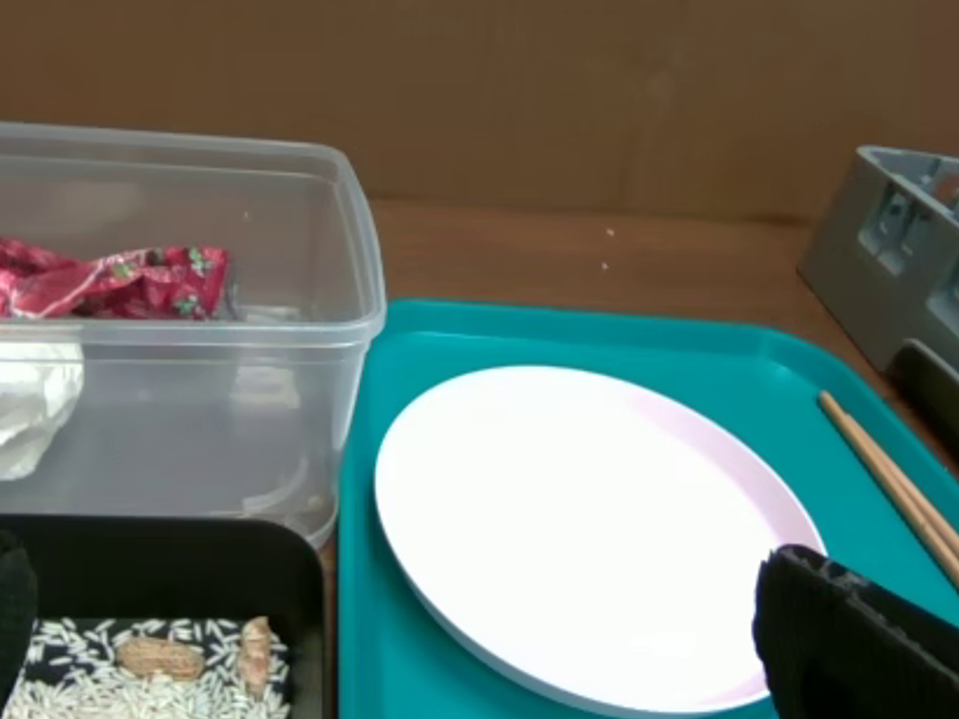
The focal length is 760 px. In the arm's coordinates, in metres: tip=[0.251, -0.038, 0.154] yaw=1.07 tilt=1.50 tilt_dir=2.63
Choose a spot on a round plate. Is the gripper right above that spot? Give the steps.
Round plate: pixel (586, 514)
Going straight down, the gripper lands: below the picture
Error right in the picture ≈ 0.107 m
Error up in the picture ≈ 0.176 m
Picture right, in the arm's axes = (cos(yaw), sin(yaw)) = (cos(1.07), sin(1.07)) = (0.480, 0.877)
Picture up, in the arm's axes = (-sin(yaw), cos(yaw)) = (-0.877, 0.480)
Move = error right * picture right + error up * picture up = 0.107 * (0.480, 0.877) + 0.176 * (-0.877, 0.480) = (-0.103, 0.178) m
New position = tip + move = (0.251, -0.038) + (-0.103, 0.178) = (0.148, 0.140) m
Distance to move = sqrt((-0.103)^2 + 0.178^2) = 0.206 m
Lined up (within 0.02 m)? 0.206 >= 0.02, so no
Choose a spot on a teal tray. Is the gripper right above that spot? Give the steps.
Teal tray: pixel (747, 374)
Going straight down, the gripper lands: below the picture
Error right in the picture ≈ 0.237 m
Error up in the picture ≈ 0.310 m
Picture right, in the arm's axes = (cos(yaw), sin(yaw)) = (cos(1.07), sin(1.07)) = (0.480, 0.877)
Picture up, in the arm's axes = (-sin(yaw), cos(yaw)) = (-0.877, 0.480)
Move = error right * picture right + error up * picture up = 0.237 * (0.480, 0.877) + 0.310 * (-0.877, 0.480) = (-0.158, 0.357) m
New position = tip + move = (0.251, -0.038) + (-0.158, 0.357) = (0.093, 0.319) m
Distance to move = sqrt((-0.158)^2 + 0.357^2) = 0.390 m
Lined up (within 0.02 m)? 0.390 >= 0.02, so no
